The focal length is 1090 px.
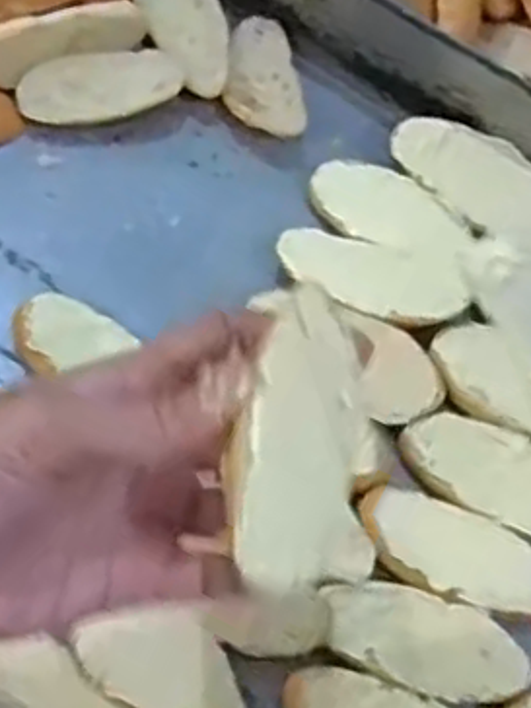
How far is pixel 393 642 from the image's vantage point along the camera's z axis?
1.474 ft

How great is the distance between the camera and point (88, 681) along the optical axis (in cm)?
42.1

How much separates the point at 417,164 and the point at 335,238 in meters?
0.059

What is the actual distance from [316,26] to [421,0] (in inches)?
2.03

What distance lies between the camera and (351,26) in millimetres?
535

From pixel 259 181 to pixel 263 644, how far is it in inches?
8.78

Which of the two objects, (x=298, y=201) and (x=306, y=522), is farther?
(x=298, y=201)

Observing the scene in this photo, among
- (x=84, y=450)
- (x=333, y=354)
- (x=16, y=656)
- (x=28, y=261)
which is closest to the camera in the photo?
(x=84, y=450)

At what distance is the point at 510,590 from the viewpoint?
46.7 cm

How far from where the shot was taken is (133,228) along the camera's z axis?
0.513 m

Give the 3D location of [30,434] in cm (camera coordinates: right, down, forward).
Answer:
(-5.9, 2.0, 27.1)

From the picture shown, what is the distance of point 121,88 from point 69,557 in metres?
0.280

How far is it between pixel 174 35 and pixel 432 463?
0.241 m

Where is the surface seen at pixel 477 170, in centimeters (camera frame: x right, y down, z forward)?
(10.0, -8.8, 53.4)

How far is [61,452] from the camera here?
0.275 meters

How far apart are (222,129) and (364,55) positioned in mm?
78

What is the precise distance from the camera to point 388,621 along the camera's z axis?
1.486 ft

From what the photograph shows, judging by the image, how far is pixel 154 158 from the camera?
1.740 ft

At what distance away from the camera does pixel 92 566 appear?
1.019ft

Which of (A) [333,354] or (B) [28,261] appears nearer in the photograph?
(A) [333,354]

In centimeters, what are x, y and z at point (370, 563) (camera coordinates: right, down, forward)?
(4.3, 8.6, 46.1)

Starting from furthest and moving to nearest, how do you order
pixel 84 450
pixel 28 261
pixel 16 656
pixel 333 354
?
pixel 28 261, pixel 16 656, pixel 333 354, pixel 84 450

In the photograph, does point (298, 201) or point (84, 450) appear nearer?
point (84, 450)
